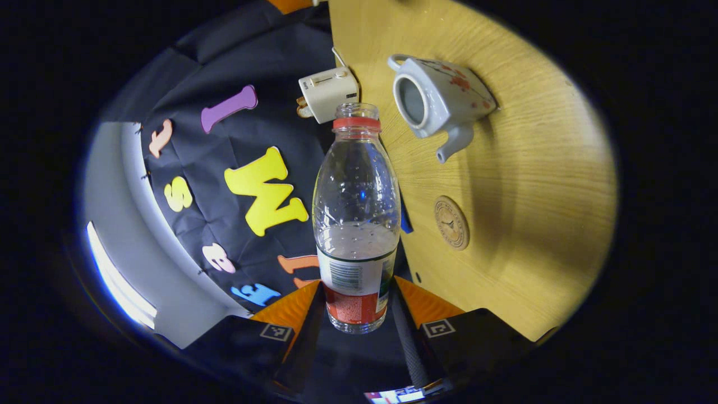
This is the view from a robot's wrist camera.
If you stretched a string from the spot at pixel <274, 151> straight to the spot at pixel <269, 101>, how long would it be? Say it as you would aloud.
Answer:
twenty-four centimetres
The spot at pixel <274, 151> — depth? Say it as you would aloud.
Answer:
fifty-seven centimetres
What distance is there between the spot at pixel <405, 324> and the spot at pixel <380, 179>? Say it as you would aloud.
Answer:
nine centimetres
